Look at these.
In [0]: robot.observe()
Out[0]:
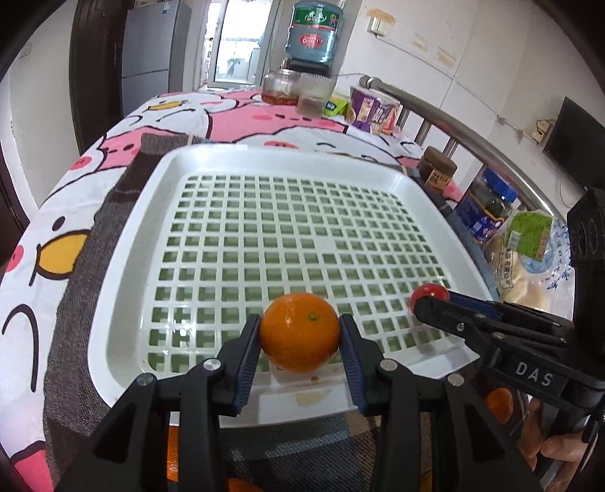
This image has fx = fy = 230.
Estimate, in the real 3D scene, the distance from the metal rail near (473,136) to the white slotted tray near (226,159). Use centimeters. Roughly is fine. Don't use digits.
fifty-nine centimetres
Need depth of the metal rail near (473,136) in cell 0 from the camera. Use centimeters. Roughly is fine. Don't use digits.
forty-one centimetres
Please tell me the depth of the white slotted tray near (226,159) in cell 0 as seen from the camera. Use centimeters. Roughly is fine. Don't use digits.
twenty-three centimetres
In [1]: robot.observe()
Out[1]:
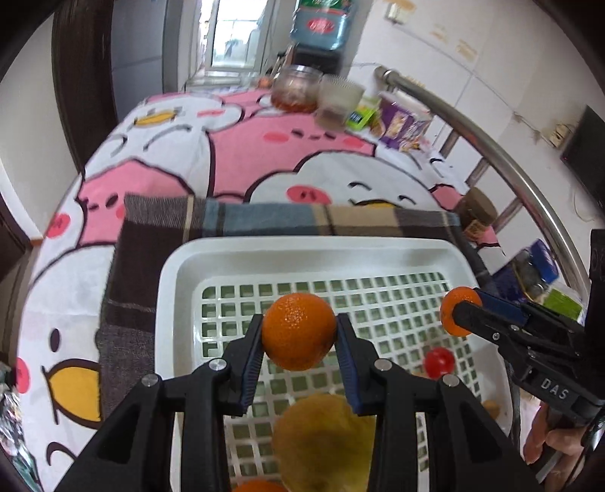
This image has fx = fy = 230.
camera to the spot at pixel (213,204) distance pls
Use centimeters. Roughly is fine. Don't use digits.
twenty-three centimetres
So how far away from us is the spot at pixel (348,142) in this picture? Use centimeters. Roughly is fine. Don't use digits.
forty centimetres
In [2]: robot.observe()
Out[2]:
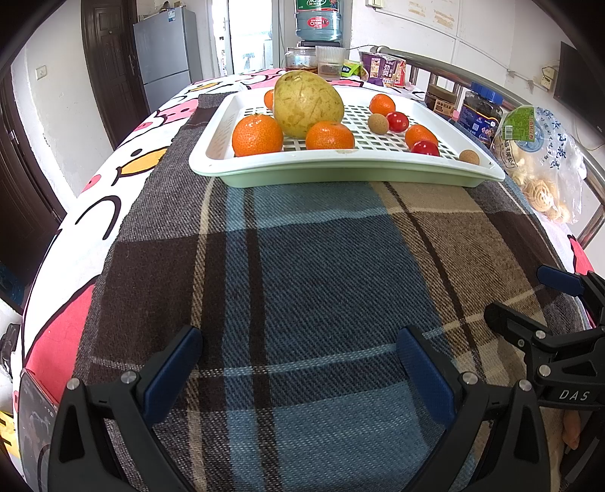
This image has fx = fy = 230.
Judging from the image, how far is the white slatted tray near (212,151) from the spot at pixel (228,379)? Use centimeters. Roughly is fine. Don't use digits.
seventeen centimetres
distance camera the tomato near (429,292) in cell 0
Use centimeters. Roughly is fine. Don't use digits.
fifteen centimetres
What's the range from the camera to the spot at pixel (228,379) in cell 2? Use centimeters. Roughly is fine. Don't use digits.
ten centimetres
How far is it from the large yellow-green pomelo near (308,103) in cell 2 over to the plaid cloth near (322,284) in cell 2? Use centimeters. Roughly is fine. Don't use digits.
fifteen centimetres
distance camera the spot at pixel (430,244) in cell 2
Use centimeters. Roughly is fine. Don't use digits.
fifteen centimetres
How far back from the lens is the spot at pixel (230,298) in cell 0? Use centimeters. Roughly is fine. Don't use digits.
fifteen centimetres
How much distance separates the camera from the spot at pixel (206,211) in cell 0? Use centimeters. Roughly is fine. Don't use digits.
nineteen centimetres
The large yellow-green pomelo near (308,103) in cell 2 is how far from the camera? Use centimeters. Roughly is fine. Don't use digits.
seventeen centimetres
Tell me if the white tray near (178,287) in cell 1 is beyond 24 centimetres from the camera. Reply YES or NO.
NO
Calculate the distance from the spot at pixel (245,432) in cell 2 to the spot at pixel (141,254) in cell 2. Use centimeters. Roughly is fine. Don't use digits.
fourteen centimetres
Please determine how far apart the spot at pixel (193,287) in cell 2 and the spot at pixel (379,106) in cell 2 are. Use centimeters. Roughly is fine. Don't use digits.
thirty-one centimetres
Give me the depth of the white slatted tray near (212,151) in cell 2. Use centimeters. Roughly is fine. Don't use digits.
seventeen centimetres
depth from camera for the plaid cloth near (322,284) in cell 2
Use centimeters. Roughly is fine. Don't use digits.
thirteen centimetres
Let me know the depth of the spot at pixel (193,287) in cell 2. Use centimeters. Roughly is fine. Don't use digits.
thirteen centimetres
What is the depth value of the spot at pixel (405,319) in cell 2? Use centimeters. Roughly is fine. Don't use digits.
twelve centimetres
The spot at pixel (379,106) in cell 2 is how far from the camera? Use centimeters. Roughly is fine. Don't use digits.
twenty-five centimetres
